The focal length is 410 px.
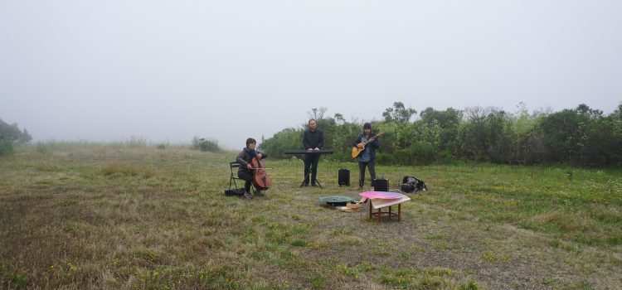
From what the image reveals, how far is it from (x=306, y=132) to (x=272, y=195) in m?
2.20

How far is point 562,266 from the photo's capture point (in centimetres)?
445

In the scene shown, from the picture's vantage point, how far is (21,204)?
7.05 metres

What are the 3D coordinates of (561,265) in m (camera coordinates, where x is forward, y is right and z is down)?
(4.48, 2.77, 1.33)

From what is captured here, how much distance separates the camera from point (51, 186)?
31.7ft

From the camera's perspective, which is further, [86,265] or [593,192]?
[593,192]

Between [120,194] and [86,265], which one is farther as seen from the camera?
[120,194]

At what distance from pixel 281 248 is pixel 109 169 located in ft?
30.3

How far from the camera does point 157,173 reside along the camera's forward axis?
40.0 feet

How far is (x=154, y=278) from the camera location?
12.3 feet

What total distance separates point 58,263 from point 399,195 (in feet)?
15.6

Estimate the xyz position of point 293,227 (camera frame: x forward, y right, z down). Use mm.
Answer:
(5977, -263, 1215)

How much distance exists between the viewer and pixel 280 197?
879cm

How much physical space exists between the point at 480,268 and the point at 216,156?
21.3 m

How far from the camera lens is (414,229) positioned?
6082 mm

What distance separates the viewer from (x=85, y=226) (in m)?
5.43

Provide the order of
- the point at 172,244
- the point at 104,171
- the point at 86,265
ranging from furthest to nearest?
the point at 104,171 → the point at 172,244 → the point at 86,265

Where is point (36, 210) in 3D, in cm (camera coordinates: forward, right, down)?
(650, -440, 106)

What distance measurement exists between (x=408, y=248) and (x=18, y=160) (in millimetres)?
17085

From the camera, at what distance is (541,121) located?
17.1 m

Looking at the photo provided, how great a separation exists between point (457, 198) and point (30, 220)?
769 cm

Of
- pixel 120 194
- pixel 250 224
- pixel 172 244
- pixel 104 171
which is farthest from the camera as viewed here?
pixel 104 171

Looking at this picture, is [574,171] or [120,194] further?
[574,171]
